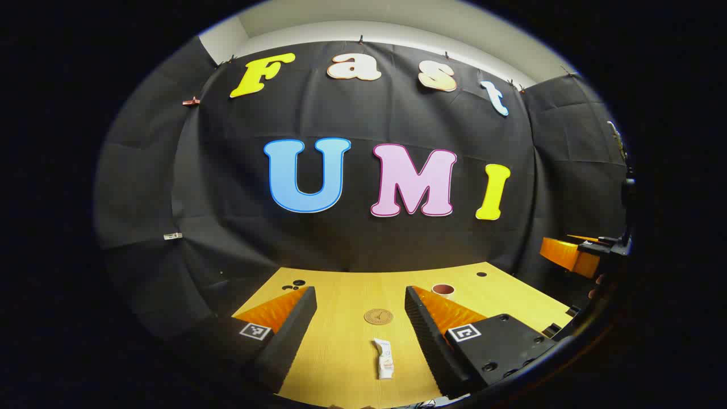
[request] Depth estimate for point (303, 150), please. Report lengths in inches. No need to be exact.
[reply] 25 in
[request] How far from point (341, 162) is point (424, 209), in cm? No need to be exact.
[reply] 39 cm
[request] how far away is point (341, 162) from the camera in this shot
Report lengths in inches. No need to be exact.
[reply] 26 in
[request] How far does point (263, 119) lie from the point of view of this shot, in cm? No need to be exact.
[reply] 58 cm
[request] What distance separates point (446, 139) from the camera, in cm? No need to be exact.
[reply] 67 cm
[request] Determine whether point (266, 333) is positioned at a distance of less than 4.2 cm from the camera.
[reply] nope
